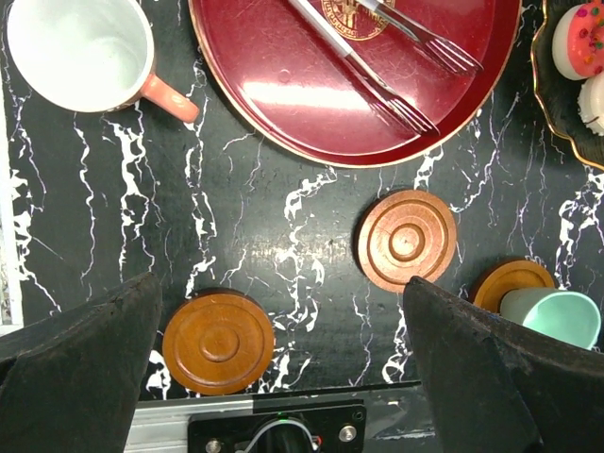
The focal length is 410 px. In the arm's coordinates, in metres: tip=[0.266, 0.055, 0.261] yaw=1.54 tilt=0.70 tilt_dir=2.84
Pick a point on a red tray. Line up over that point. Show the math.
Red tray: pixel (281, 75)
Going straight down, the gripper lands at: (227, 195)
Error right in the image ≈ 0.051 m
Error up in the image ≈ 0.109 m
Image right, in the arm's axes = (cos(yaw), sin(yaw)) = (cos(1.54), sin(1.54)) = (0.031, 1.000)
Image up, in the arm's axes = (-sin(yaw), cos(yaw)) = (-1.000, 0.031)
Move = error right · image right + error up · image up = 0.051 · (0.031, 1.000) + 0.109 · (-1.000, 0.031) = (-0.107, 0.054) m
Target = tip + move = (0.266, 0.055) + (-0.107, 0.054) = (0.159, 0.109) m
Distance to move = √((-0.107)² + 0.054²) = 0.120 m
Lined up to begin with (within 0.02 m)? 0.120 ≥ 0.02, so no
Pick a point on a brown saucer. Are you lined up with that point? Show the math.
Brown saucer: pixel (407, 230)
Going straight down, the gripper lands at: (227, 195)
Error right in the image ≈ 0.181 m
Error up in the image ≈ -0.038 m
Image right, in the arm's axes = (cos(yaw), sin(yaw)) = (cos(1.54), sin(1.54)) = (0.031, 1.000)
Image up, in the arm's axes = (-sin(yaw), cos(yaw)) = (-1.000, 0.031)
Move = error right · image right + error up · image up = 0.181 · (0.031, 1.000) + (-0.038) · (-1.000, 0.031) = (0.044, 0.180) m
Target = tip + move = (0.266, 0.055) + (0.044, 0.180) = (0.310, 0.235) m
Distance to move = √(0.044² + 0.180²) = 0.185 m
Lined up (within 0.02 m)? 0.185 ≥ 0.02, so no
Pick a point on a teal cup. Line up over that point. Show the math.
Teal cup: pixel (557, 311)
Going straight down, the gripper lands at: (227, 195)
Error right in the image ≈ 0.334 m
Error up in the image ≈ -0.122 m
Image right, in the arm's axes = (cos(yaw), sin(yaw)) = (cos(1.54), sin(1.54)) = (0.031, 1.000)
Image up, in the arm's axes = (-sin(yaw), cos(yaw)) = (-1.000, 0.031)
Move = error right · image right + error up · image up = 0.334 · (0.031, 1.000) + (-0.122) · (-1.000, 0.031) = (0.132, 0.330) m
Target = tip + move = (0.266, 0.055) + (0.132, 0.330) = (0.398, 0.385) m
Distance to move = √(0.132² + 0.330²) = 0.355 m
Lined up to begin with (within 0.02 m)? 0.355 ≥ 0.02, so no
